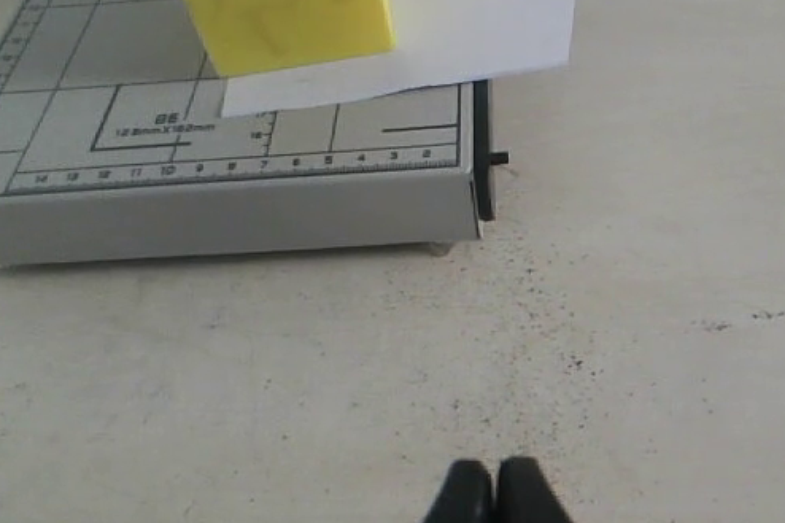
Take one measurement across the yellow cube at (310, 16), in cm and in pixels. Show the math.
Real size ≈ 6.1 cm
Opposite edges: (191, 16), (390, 16)
Size in pixels = 390 - 191 = 199 px
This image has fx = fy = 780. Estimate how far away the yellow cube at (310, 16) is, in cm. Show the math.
Distance = focal length · real size / size in pixels = 780 · 6.1 / 199 = 23.9 cm
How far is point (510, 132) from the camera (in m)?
0.294
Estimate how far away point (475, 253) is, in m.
0.261
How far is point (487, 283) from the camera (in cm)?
25.3
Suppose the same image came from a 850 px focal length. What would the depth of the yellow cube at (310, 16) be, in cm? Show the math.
Distance = focal length · real size / size in pixels = 850 · 6.1 / 199 = 26.1 cm
